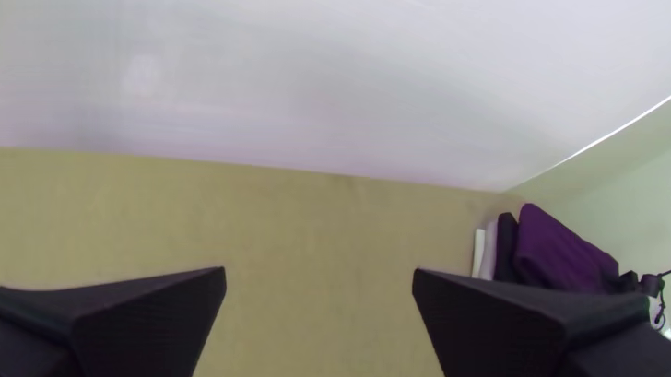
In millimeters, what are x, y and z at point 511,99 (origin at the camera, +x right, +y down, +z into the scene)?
(358, -182, 558)

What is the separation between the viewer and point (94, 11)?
0.787ft

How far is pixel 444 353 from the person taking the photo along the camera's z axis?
0.084 m

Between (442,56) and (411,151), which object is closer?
(442,56)

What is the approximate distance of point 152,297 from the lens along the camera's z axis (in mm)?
61

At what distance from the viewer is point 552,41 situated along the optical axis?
40.3cm

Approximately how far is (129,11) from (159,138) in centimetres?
26.3

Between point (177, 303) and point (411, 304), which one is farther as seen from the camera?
point (411, 304)

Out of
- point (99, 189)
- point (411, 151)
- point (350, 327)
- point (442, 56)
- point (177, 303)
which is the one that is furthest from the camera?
point (411, 151)

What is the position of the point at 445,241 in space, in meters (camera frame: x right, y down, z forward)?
(0.192, 0.092, 0.526)

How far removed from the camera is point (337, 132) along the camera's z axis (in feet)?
1.916

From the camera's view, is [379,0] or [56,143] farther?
[56,143]

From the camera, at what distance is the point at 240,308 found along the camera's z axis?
316mm

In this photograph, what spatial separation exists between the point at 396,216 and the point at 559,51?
42.3 cm

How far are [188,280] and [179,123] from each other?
0.462 meters

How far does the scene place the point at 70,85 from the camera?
1.050 ft

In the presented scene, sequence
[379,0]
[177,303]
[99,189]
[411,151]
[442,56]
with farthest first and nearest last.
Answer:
[411,151] > [442,56] > [379,0] > [99,189] > [177,303]

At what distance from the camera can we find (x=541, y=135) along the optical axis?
73.0 cm

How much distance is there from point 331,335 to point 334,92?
0.350 metres

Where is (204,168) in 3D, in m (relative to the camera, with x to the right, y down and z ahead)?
(-0.157, -0.025, 0.358)

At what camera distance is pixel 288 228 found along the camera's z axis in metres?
0.385

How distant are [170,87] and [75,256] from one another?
265mm

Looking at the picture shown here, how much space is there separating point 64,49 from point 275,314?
1.412ft
